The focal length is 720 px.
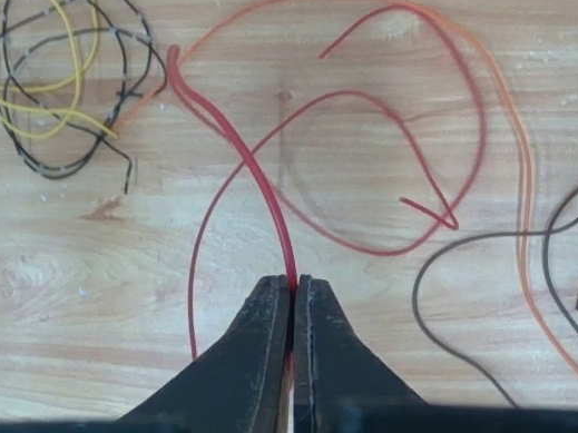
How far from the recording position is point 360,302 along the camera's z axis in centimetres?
35.2

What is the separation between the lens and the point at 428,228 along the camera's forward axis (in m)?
0.345

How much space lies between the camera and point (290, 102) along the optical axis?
35.6cm

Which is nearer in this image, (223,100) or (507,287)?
(507,287)

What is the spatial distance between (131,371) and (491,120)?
222mm

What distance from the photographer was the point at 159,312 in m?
0.373

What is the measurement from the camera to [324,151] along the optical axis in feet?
1.160

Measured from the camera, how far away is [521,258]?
0.336 metres

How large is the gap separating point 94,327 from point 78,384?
32mm

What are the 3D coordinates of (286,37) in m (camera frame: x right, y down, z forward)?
(-0.001, -0.089, 0.356)

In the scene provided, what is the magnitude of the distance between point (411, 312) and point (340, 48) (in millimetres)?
133

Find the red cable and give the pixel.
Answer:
(271, 210)

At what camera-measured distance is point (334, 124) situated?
352 mm

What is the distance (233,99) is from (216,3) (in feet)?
0.162

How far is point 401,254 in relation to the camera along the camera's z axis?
347 mm

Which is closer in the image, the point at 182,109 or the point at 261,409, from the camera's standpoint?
the point at 261,409

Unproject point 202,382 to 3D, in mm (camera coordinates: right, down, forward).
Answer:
(-11, 21, 91)
